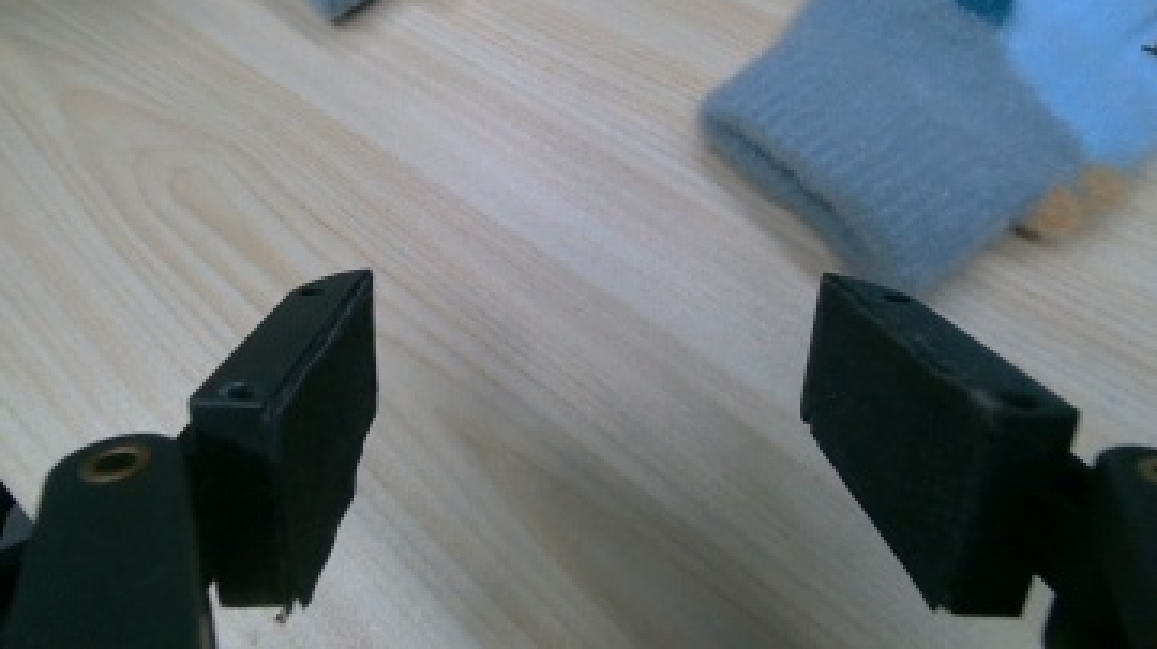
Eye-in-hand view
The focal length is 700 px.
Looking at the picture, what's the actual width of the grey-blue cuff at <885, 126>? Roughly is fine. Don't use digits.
Fifty-eight millimetres.
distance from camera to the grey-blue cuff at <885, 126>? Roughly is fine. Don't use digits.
One hundred twenty-nine millimetres.
